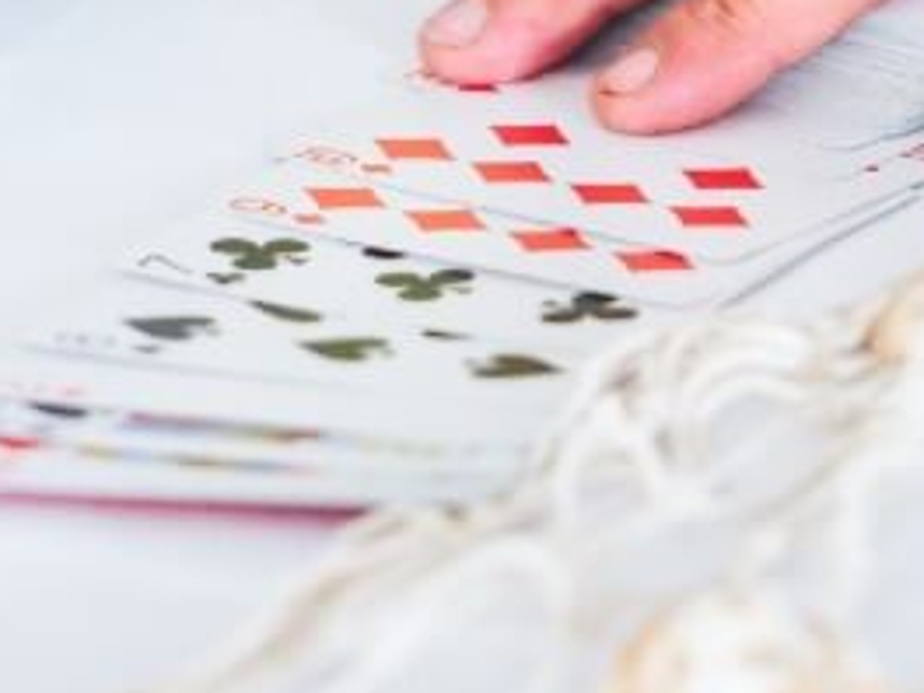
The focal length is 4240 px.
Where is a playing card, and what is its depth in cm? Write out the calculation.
Location: (509, 243)
Endpoints: (229, 201), (887, 208)
Size in the image = √((887 - 229)² + (208 - 201)²) = 658 px
Physical size ≈ 8.6 cm
Depth = focal length · physical size / size in the image = 4240 · 8.6 / 658 = 55.4 cm
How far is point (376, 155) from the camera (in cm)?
58.0
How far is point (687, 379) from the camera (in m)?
0.492
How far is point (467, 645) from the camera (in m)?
0.466
